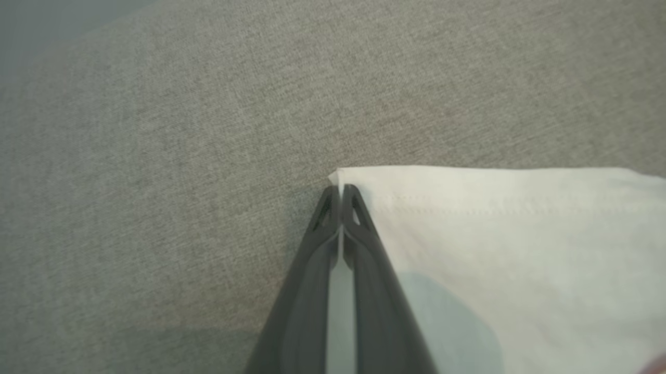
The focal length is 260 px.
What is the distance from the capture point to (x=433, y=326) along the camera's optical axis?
8.9 cm

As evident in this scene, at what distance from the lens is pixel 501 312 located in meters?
0.089

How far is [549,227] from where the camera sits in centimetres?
9.3

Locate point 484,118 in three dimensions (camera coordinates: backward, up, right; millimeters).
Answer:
(-102, 24, 61)

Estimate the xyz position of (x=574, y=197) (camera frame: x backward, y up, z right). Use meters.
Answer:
(-0.095, -0.007, 0.094)

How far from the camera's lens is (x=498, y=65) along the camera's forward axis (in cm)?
10.7

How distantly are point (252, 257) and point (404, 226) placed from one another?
59 mm

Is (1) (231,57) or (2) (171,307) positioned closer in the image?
(2) (171,307)

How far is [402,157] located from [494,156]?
0.036 m

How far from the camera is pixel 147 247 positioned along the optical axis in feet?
0.324

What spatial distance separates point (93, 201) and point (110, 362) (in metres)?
0.065

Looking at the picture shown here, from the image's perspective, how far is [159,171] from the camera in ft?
0.344

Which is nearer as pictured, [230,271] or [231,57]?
[230,271]

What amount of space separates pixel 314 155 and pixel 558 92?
105mm

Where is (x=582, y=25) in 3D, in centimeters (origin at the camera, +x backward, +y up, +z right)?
(-10.9, 7.0, 11.4)

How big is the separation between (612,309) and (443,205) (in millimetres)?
72

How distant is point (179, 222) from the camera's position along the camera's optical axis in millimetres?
100

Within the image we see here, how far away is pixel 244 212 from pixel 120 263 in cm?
5.5

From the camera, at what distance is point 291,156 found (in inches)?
4.05

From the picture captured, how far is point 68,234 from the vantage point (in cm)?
10.2
